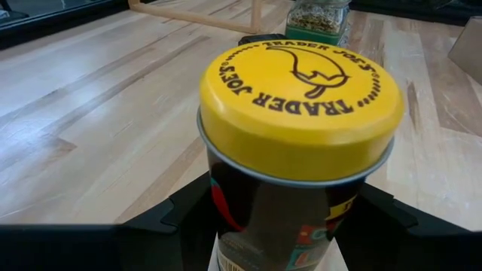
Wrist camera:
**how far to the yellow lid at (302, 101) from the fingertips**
61 millimetres

